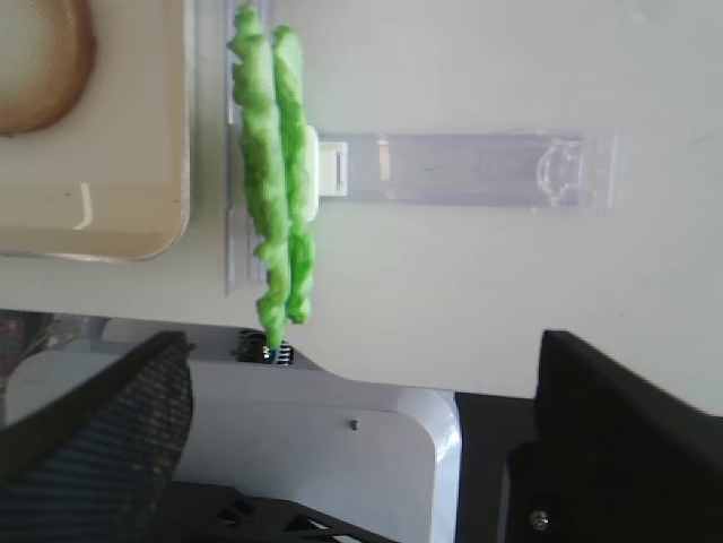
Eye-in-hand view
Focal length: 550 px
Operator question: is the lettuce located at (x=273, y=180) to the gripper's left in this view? Yes
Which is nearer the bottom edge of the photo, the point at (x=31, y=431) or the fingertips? The point at (x=31, y=431) is closer to the bottom edge than the fingertips.
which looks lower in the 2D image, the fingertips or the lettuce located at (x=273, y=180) In the 2D image, the fingertips appear lower than the lettuce located at (x=273, y=180).
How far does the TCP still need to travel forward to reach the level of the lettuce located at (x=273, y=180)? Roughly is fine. In the gripper's forward direction, the gap from the tips to the lettuce located at (x=273, y=180) measures 2 inches.
